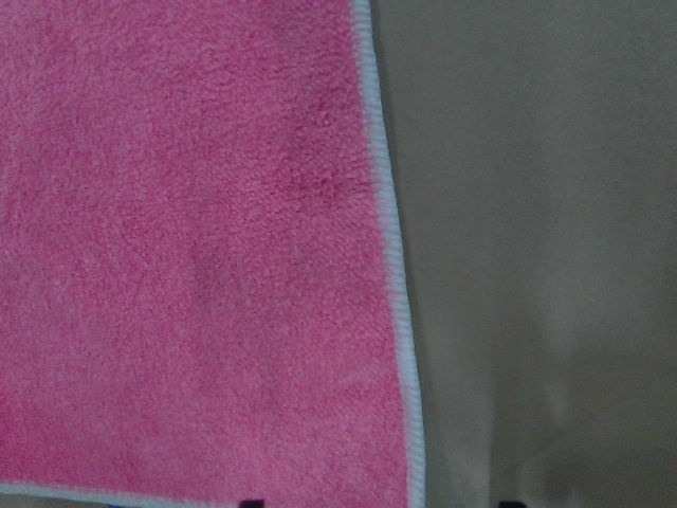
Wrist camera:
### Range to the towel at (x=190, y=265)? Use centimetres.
It's about 18.6 centimetres away.

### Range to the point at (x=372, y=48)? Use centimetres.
It's about 15.4 centimetres away.

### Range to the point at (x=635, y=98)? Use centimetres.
It's about 13.1 centimetres away.

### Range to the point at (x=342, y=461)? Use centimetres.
It's about 17.2 centimetres away.

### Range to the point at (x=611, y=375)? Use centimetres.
It's about 14.0 centimetres away.

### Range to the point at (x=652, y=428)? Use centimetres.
It's about 13.8 centimetres away.

